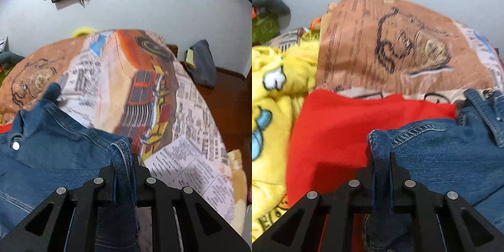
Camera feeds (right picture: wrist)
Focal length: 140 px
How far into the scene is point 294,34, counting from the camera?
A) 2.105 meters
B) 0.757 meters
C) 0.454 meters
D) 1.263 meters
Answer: C)
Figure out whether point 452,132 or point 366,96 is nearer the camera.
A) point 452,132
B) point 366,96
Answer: A)
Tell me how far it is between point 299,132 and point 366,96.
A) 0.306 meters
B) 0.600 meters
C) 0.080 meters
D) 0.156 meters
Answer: D)
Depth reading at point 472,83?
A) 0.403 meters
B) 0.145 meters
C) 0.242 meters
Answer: C)
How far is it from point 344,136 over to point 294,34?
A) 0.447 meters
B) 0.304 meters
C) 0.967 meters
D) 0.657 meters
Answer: D)
